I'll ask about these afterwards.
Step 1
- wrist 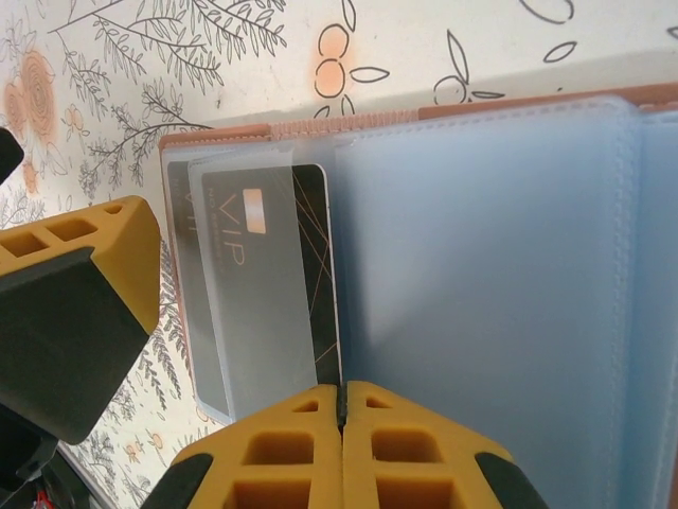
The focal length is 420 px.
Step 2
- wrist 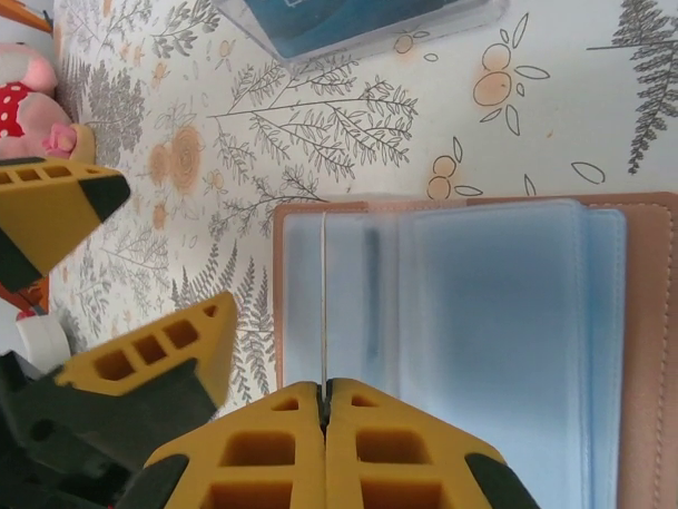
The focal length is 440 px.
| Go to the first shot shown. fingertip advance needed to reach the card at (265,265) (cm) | 2.8 |
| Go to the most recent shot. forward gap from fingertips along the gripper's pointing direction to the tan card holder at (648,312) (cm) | 2.4 |
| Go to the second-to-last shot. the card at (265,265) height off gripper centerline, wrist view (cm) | up by 2.1 |
